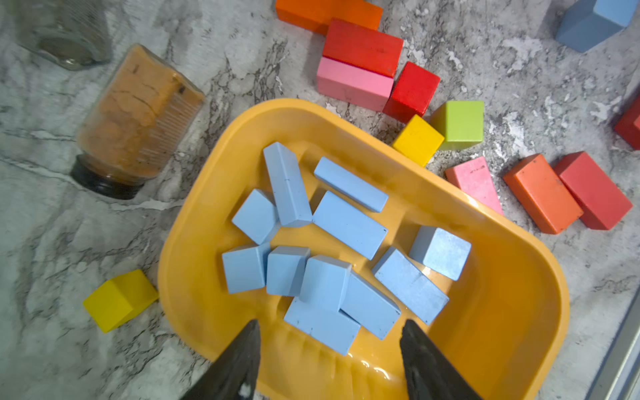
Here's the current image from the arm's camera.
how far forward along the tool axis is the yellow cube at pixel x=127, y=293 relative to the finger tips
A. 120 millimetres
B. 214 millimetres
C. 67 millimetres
C. 67 millimetres
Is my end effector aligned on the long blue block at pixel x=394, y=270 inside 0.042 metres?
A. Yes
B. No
B. No
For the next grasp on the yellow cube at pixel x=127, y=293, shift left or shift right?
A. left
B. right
A. left
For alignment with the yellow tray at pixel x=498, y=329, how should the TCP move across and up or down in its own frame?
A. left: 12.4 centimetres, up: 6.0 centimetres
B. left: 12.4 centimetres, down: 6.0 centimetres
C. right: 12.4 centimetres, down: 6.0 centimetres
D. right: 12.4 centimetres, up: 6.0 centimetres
C. right: 12.4 centimetres, down: 6.0 centimetres
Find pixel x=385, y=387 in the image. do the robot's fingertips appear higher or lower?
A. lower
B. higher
B. higher
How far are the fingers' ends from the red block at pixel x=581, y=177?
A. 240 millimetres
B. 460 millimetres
A. 240 millimetres
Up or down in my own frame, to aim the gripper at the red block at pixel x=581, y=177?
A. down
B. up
B. up
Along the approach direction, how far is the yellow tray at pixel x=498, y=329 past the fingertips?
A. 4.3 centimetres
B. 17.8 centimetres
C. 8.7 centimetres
A. 4.3 centimetres
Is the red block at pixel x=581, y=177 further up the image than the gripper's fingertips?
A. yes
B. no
A. yes
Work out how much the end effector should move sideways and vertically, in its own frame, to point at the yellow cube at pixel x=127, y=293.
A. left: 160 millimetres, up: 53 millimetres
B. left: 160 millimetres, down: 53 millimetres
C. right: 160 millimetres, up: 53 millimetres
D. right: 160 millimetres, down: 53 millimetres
B. left: 160 millimetres, down: 53 millimetres
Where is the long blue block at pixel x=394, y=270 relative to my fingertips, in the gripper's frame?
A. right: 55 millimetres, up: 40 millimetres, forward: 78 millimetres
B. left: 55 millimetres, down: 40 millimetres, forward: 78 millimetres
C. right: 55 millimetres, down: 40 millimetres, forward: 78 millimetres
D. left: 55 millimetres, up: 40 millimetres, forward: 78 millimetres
C. right: 55 millimetres, down: 40 millimetres, forward: 78 millimetres
